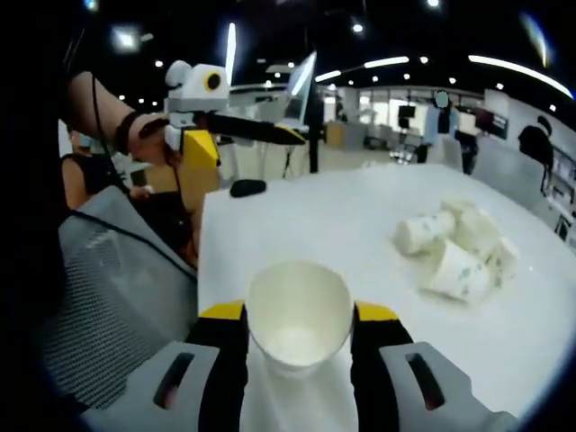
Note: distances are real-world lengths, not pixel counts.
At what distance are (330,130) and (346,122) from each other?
1.647 ft

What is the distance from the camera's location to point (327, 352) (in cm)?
7.3

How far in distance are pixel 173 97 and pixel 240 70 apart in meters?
5.70

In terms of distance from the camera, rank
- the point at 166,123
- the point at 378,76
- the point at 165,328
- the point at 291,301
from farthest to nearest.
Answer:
the point at 378,76 > the point at 166,123 > the point at 165,328 > the point at 291,301

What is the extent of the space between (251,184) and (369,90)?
6001 millimetres

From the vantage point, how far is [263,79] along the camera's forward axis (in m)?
4.59

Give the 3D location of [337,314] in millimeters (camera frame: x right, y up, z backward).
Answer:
(23, -52, -94)

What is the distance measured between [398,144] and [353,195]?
5.03 m

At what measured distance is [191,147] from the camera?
153mm

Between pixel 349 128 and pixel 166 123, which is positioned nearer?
pixel 166 123

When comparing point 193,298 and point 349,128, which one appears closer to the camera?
point 193,298

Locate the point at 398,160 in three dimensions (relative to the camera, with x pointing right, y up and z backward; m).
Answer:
(2.477, 1.429, -4.060)

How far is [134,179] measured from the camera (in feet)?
4.19

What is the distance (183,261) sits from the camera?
24.2cm

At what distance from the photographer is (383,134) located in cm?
451.1

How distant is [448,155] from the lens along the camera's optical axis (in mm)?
1402

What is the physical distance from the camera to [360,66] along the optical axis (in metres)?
3.60
